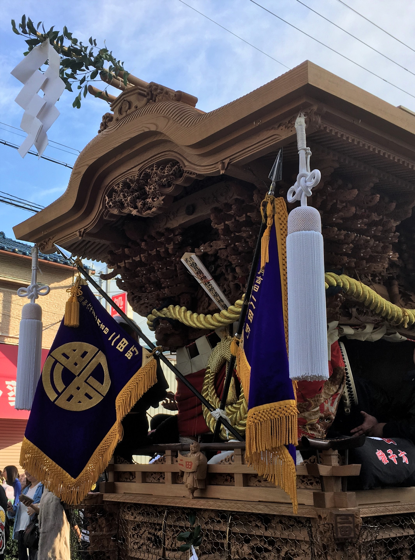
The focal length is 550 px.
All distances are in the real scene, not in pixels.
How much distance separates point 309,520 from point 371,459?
47 centimetres

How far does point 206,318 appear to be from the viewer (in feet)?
12.5

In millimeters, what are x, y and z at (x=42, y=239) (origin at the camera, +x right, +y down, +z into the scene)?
(-1381, -338, 4551)

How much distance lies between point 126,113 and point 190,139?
2.76ft

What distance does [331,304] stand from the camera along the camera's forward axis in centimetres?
337

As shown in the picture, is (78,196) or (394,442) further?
(78,196)

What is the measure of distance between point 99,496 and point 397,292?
2.67 metres

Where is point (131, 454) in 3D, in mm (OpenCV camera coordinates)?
(-573, 1312, 4098)

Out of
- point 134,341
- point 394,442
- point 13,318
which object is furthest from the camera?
point 13,318

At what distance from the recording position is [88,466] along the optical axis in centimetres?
378

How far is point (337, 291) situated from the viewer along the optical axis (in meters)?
3.32

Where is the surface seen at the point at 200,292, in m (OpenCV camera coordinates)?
(-0.05, 0.10, 4.13)

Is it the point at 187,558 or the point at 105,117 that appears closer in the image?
the point at 187,558

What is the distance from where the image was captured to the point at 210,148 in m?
3.03

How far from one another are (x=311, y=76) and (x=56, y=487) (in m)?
3.11

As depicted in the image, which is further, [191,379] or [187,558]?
[191,379]

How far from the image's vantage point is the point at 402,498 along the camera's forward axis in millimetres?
3068

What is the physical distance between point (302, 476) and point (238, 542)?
58 centimetres

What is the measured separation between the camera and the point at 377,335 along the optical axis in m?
3.85

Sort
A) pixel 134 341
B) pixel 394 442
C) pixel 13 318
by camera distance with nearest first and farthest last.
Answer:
pixel 394 442 < pixel 134 341 < pixel 13 318

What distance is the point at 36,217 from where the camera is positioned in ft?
14.5

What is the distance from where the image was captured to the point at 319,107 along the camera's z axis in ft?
8.50

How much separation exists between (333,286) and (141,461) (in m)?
11.1
